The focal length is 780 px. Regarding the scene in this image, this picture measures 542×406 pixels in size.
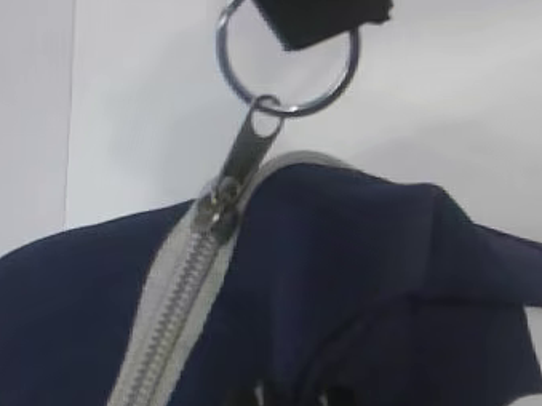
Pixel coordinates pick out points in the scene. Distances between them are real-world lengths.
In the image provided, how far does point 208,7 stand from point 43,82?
15.1 centimetres

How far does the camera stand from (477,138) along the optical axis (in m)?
0.35

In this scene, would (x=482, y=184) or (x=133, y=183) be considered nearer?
(x=482, y=184)

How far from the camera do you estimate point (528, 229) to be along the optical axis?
12.76 inches

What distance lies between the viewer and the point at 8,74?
1.855ft

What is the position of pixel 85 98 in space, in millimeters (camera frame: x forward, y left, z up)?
(603, 141, 79)

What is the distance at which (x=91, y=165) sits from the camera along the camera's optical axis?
57.6 centimetres

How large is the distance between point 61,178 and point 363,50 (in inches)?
10.45

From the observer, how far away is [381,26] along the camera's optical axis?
408 mm

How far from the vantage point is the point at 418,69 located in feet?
1.26

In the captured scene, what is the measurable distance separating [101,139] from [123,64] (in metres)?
0.06

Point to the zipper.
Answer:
[149, 358]

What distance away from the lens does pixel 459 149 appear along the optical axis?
1.170 feet

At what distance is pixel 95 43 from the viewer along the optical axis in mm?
610

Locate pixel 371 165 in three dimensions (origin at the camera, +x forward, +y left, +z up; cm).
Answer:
(39.2, -5.0, 1.9)

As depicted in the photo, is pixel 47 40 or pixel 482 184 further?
pixel 47 40

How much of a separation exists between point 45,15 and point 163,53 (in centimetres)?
12.2
